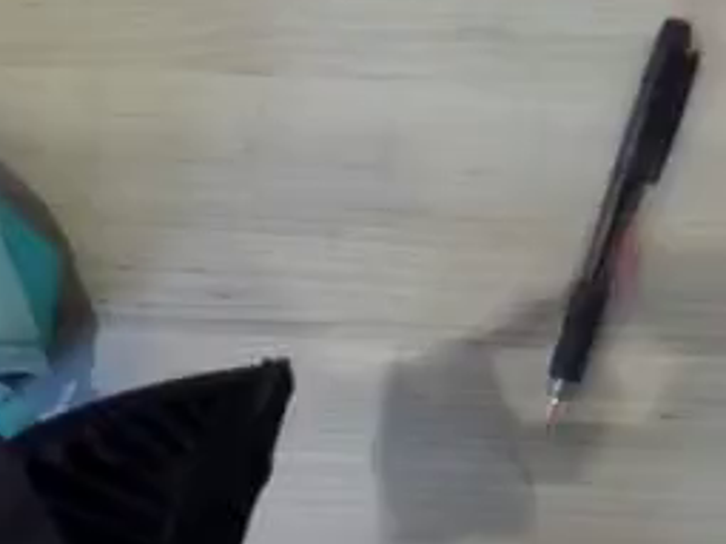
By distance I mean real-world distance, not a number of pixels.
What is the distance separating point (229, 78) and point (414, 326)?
10.9cm

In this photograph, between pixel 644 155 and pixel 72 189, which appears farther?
pixel 72 189

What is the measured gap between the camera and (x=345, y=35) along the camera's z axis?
0.37 meters

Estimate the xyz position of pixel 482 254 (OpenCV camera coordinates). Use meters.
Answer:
(0.042, -0.006, 0.359)

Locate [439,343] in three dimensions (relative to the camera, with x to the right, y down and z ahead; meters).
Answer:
(0.027, 0.025, 0.359)

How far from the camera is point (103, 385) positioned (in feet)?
1.24

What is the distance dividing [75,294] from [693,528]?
9.00 inches

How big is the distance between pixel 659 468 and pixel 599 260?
0.07m

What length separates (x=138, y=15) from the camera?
386mm

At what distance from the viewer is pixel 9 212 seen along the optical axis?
369 millimetres

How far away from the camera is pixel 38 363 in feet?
1.14

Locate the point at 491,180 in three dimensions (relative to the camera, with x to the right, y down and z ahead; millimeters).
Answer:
(45, -32, 360)

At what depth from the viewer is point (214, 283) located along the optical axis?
1.228ft

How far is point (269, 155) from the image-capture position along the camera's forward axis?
37.4cm

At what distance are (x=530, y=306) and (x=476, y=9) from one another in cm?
10.6

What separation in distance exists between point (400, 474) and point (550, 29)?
0.535 feet

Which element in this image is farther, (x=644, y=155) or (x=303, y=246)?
(x=303, y=246)

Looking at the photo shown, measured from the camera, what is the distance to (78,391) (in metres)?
0.38

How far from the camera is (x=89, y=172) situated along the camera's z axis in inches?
15.15

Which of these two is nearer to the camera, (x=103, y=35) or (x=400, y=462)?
(x=400, y=462)

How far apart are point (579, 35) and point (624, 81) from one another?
0.074 feet
